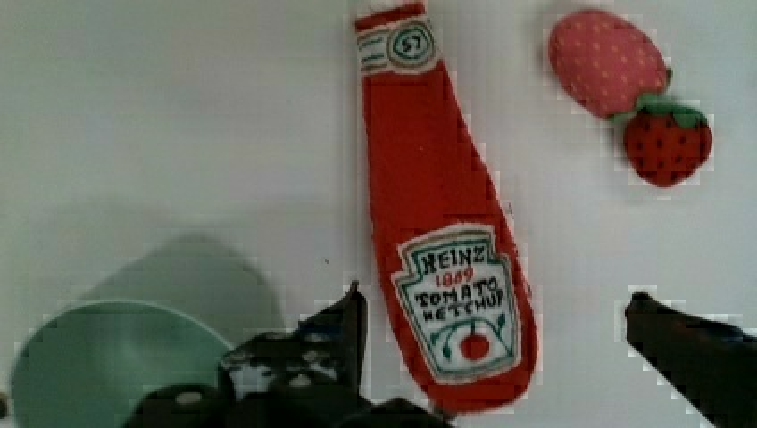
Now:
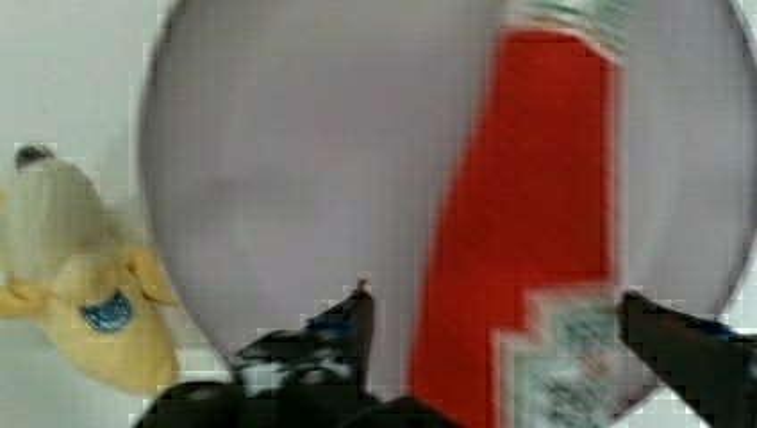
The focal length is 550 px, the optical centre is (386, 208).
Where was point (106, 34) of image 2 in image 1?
out of view
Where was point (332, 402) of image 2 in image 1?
on the gripper
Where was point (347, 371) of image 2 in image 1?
on the gripper
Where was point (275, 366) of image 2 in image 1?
on the gripper
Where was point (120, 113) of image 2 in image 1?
out of view
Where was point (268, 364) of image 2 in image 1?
on the gripper
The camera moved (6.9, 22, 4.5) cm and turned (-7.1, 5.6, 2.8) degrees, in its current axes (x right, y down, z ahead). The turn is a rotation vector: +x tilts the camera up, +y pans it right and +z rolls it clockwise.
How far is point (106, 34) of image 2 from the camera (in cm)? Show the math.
In image 1: out of view, so can't triangulate
Depth by eye ≈ 23.2 cm
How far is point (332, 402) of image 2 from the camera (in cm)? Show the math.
In image 1: it moves with the camera, so can't triangulate
Depth by eye ≈ 9.5 cm
